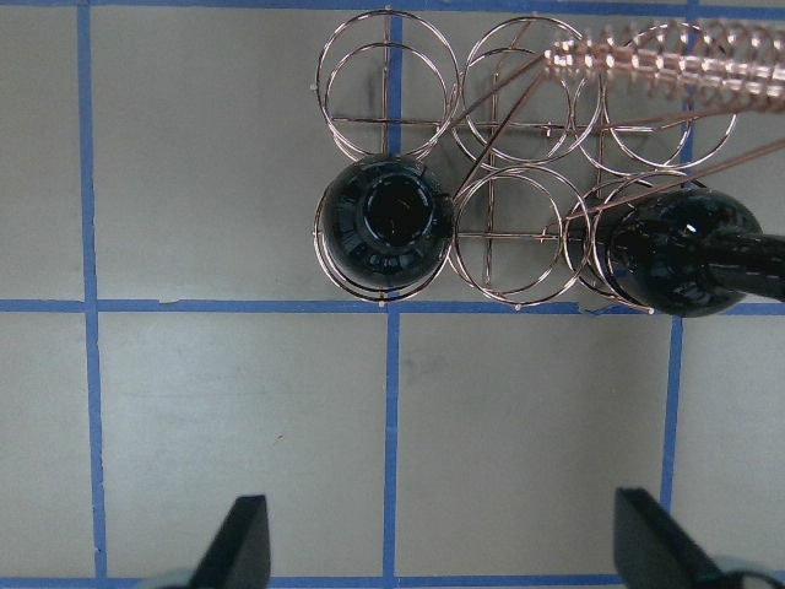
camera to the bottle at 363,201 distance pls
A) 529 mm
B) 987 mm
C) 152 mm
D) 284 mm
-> D
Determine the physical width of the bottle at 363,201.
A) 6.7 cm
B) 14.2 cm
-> A
